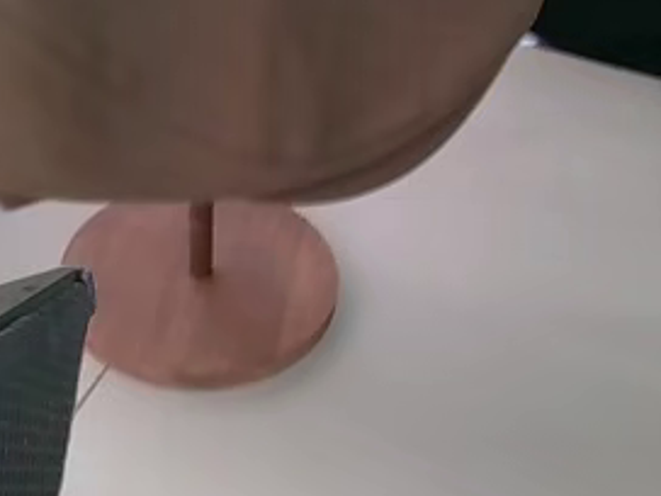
**Is the surface at (275, 397) nearer the camera than the surface at (363, 164) is?**
no

**Find how much deeper the surface at (142, 268) is than the surface at (236, 54) in this image.**
183mm

**Please determine how far apart the surface at (275, 397) and the surface at (236, 54) are.**
196mm

**How much distance separates the camera from the surface at (373, 142)?**
301mm

**Compared with the surface at (74, 91), is the surface at (219, 207) closer to the camera?**
no

**How much distance lies between the surface at (142, 268) and the surface at (74, 91), point to point?**
193mm

